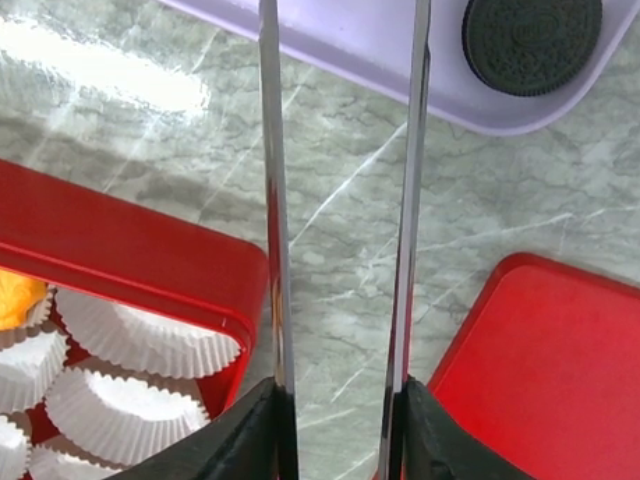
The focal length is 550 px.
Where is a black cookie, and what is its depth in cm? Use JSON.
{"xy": [527, 41], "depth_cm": 19.0}
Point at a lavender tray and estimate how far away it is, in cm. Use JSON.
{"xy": [354, 34], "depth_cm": 19.8}
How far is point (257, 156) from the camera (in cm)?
22.7
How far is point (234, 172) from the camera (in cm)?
23.1
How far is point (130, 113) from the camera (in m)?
0.215
